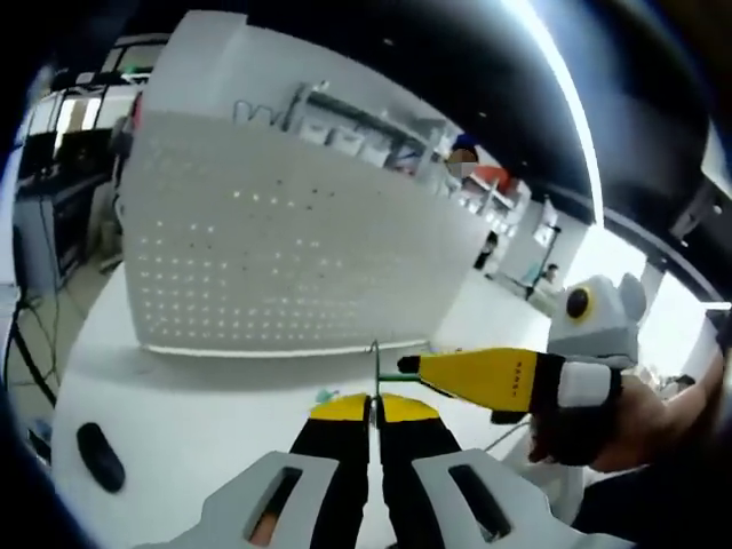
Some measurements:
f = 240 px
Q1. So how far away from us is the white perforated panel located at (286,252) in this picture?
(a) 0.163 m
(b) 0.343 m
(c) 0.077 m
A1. b

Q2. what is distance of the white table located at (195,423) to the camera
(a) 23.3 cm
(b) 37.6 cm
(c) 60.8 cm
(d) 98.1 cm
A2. a

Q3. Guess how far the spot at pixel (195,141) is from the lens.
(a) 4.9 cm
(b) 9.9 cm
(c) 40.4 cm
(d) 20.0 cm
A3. d

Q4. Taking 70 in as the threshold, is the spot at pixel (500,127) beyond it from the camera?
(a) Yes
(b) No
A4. a

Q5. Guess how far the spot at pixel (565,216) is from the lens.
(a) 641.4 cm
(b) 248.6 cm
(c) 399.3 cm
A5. c

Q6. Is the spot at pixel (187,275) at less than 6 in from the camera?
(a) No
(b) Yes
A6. a

